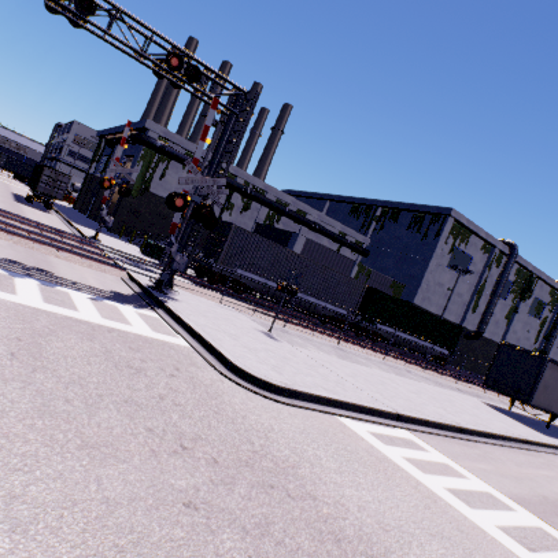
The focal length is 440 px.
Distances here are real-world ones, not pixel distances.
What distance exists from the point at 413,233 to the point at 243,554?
50.6 m

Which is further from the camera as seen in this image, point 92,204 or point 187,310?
point 92,204

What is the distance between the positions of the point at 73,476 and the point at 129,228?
3828cm

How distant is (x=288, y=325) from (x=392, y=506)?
55.2 ft

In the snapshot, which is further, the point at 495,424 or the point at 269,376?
the point at 495,424

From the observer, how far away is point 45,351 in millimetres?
6976

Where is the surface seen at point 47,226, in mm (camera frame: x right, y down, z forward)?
(-12319, -2771, 22108)

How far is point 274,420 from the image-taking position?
8637mm

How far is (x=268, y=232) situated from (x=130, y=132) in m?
16.2

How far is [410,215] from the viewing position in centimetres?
5297

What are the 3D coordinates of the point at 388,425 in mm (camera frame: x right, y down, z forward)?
(2865, 3906, 12165)

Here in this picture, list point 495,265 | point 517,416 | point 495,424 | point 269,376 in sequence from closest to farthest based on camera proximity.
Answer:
1. point 269,376
2. point 495,424
3. point 517,416
4. point 495,265

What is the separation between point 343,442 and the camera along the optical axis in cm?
915

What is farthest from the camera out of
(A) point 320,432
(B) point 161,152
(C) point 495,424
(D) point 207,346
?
(B) point 161,152

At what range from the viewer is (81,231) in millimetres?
27845

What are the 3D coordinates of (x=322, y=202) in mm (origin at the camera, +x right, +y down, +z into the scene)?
(6150, -11351, 65071)

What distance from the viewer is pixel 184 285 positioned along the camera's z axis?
2136cm

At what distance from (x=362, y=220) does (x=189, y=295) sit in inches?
1692

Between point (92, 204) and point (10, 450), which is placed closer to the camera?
point (10, 450)

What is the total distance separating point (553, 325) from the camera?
2564 inches

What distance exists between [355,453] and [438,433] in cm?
589

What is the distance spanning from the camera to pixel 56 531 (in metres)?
3.52

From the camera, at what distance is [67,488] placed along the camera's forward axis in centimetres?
407
